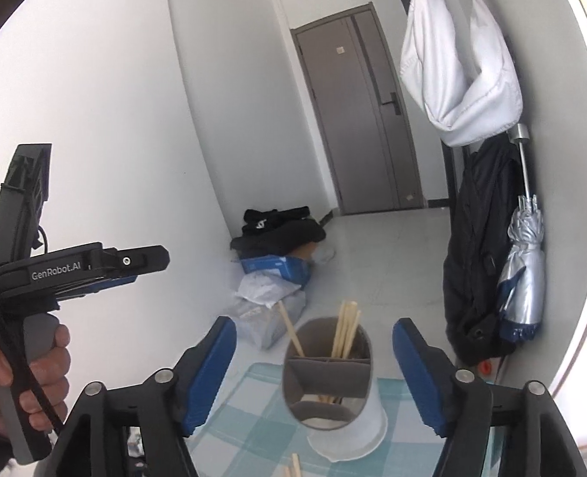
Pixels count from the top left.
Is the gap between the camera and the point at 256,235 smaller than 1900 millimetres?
yes
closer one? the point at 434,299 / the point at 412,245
Pretty sure it's the point at 434,299.
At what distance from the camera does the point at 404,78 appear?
352 millimetres from the camera.
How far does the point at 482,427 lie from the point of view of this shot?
Depth: 47 millimetres.
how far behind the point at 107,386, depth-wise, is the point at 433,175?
Close to 1350 millimetres.
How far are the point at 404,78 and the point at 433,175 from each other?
Around 2078 millimetres.
